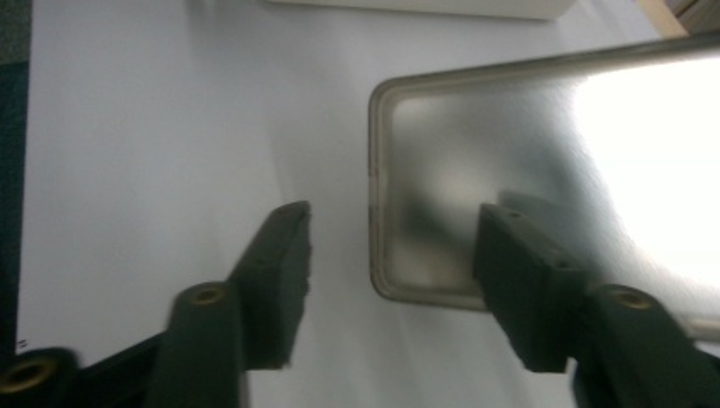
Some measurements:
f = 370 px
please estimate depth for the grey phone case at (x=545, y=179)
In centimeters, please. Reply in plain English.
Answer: Looks like 9.9 centimeters.
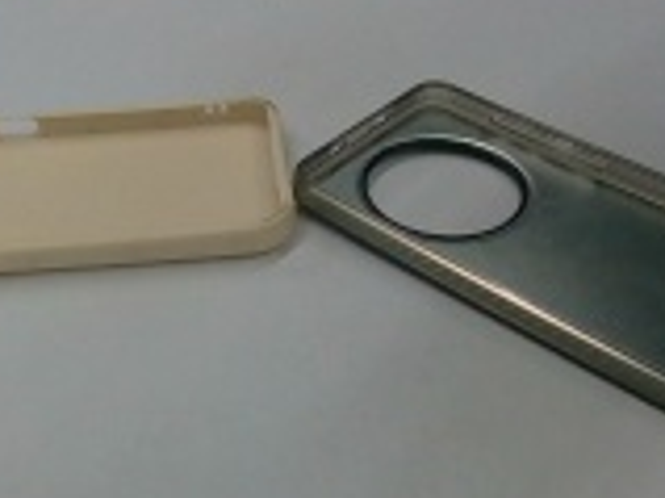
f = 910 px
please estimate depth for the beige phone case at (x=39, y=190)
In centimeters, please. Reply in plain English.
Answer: Looks like 30.8 centimeters.
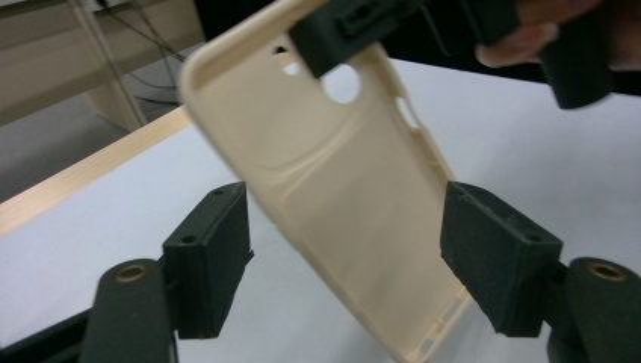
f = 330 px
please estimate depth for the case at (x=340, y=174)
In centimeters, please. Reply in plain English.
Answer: Looks like 14.4 centimeters.
